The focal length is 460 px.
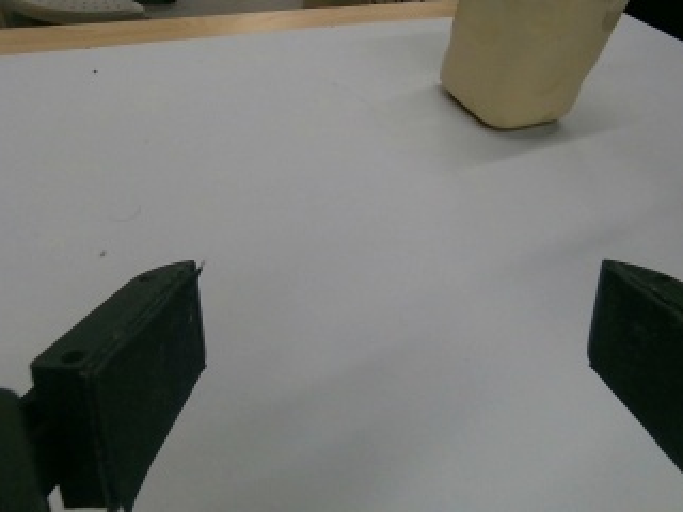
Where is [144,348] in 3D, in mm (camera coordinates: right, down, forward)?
(-31, 14, 72)

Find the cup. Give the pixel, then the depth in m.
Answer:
(523,58), 0.276 m

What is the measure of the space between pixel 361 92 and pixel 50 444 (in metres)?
0.313

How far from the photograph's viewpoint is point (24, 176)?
0.232 metres

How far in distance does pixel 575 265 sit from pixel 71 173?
264mm

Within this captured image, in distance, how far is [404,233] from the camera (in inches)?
9.32

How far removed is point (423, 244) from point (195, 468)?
0.469 feet

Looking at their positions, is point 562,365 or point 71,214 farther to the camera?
point 71,214

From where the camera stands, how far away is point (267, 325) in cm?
18.9

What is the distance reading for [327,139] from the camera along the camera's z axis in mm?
287

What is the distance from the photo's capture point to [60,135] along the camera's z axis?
25.8cm

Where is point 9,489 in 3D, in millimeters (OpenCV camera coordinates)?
(-34, 24, 47)

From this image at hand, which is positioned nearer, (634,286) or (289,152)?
(634,286)

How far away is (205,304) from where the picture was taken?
19.2cm

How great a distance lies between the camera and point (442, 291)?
0.697 ft

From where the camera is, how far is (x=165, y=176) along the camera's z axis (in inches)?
9.65

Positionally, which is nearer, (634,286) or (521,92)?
(634,286)

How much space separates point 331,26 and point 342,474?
1.259ft
